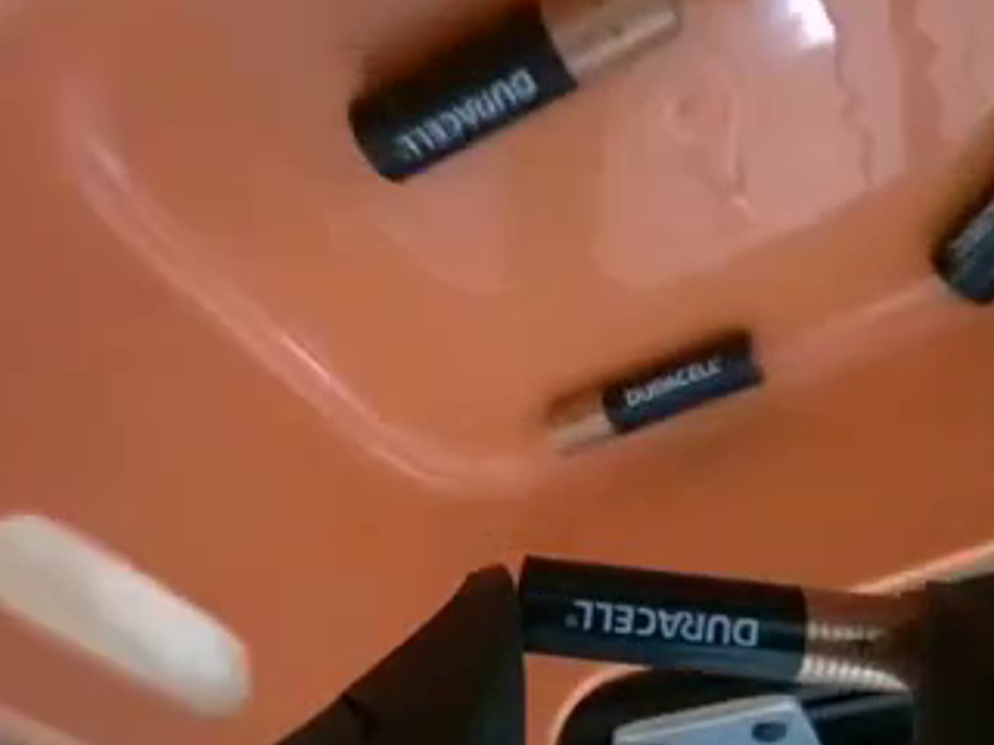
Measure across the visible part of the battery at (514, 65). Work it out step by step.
True span ≈ 1.3 cm
Edge pixels: (492, 24), (537, 105)
Apparent span = √((537 − 492)² + (105 − 24)²) = 93 px
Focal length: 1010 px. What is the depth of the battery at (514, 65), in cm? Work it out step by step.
Distance from the camera = focal length × true span / apparent span = 1010 × 1.3 / 93 = 14.1 cm
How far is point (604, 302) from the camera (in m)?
0.19
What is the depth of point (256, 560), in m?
0.18
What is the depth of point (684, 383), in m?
0.20
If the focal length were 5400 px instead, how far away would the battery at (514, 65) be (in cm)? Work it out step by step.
Distance from the camera = focal length × true span / apparent span = 5400 × 1.3 / 93 = 75.5 cm
